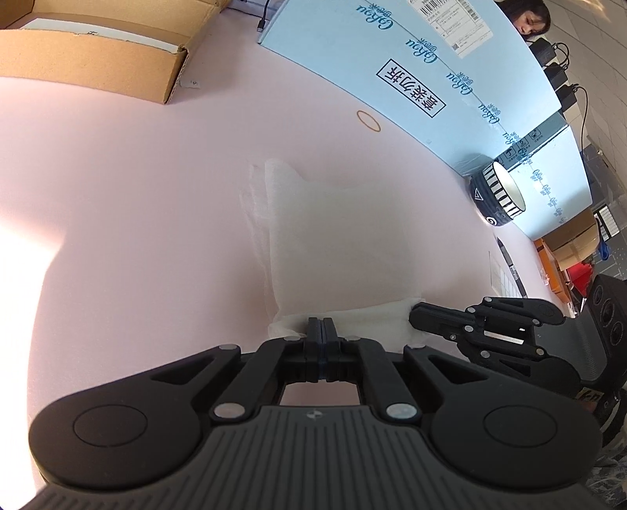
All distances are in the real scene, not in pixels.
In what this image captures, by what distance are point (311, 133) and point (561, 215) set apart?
0.876 m

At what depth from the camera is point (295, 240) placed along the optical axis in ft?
0.656

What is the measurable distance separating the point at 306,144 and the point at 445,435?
0.860ft

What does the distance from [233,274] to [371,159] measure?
23.4 cm

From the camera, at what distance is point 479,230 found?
450 mm

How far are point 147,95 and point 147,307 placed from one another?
0.534ft

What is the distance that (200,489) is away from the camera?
34 millimetres

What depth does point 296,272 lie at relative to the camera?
0.188 metres

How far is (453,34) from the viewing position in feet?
0.983

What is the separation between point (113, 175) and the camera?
14.0 centimetres

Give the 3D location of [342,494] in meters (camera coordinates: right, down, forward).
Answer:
(0.005, 0.039, 0.036)

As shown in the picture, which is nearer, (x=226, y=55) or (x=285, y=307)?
(x=285, y=307)

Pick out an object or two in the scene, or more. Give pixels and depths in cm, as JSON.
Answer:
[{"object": "white shopping bag", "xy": [337, 243], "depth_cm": 22.3}, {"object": "black-and-white cup", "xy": [498, 194], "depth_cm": 44.1}, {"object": "large light-blue carton", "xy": [451, 79], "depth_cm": 36.7}]

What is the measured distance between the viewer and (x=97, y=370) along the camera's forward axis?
0.319 ft

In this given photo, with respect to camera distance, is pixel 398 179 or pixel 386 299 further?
pixel 398 179

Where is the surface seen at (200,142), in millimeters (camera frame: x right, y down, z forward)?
(-82, -82, 191)

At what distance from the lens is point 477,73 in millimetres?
349

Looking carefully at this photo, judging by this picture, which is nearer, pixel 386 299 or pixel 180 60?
pixel 180 60
